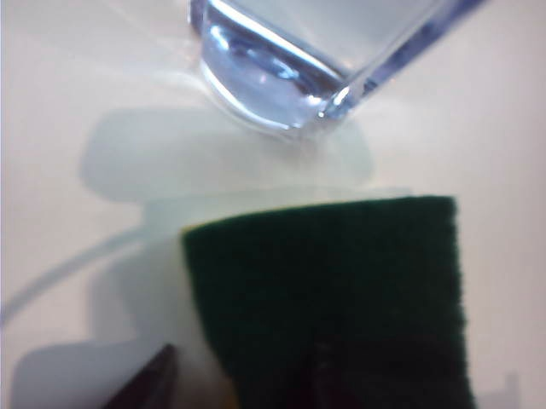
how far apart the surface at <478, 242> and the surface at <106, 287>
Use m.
approx. 0.119 meters
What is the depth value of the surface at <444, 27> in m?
approx. 0.139 meters
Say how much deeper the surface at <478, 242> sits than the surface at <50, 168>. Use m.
approx. 0.031 meters
